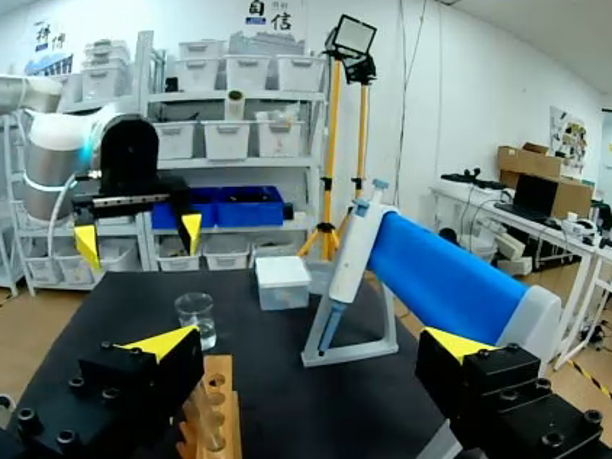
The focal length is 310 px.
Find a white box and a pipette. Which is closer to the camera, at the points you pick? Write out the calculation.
White box: pixel (282, 281), depth ≈ 60.1 cm
Pipette: pixel (344, 267), depth ≈ 33.8 cm
Comparison: 33.8 < 60.1
Answer: pipette
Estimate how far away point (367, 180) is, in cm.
258.8
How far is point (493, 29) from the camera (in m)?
2.475
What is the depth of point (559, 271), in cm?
250.6
